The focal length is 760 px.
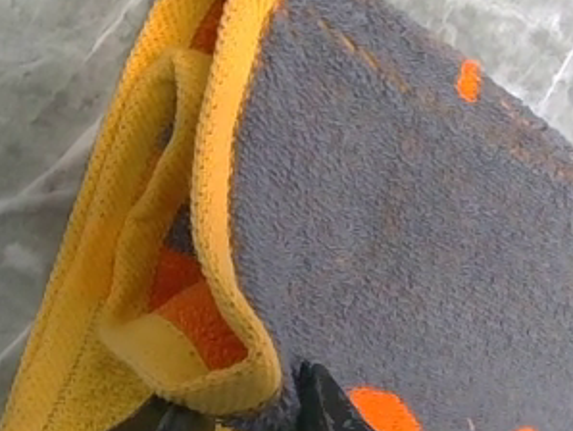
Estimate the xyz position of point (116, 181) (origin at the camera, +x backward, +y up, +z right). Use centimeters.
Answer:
(-14.9, 0.6, -3.3)

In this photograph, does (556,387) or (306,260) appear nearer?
(306,260)

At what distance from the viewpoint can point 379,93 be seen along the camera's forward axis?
181 mm

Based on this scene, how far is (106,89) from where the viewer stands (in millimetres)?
153

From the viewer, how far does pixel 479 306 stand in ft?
0.685

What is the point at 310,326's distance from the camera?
174 millimetres

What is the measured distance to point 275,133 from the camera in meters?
0.166

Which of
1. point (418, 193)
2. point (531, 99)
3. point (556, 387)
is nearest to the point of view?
point (418, 193)

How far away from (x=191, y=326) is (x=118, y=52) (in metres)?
0.056

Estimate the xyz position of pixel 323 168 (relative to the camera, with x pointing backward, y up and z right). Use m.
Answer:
(-0.174, 0.010, 0.009)

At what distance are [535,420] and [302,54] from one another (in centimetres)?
14.2

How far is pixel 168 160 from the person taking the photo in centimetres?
14.8

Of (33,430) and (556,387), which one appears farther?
(556,387)

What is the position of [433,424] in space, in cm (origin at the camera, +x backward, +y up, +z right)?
(-20.8, -5.9, 4.2)

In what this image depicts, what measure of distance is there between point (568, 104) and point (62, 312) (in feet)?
0.507

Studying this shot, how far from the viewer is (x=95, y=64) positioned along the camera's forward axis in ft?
0.494

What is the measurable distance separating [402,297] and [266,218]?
48 mm

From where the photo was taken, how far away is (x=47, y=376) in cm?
15.3

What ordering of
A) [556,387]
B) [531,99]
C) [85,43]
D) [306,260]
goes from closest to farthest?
[85,43] < [306,260] < [531,99] < [556,387]

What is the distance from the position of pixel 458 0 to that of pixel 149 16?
8.1 centimetres

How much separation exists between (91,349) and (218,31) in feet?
0.227

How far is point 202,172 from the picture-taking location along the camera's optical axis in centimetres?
13.9
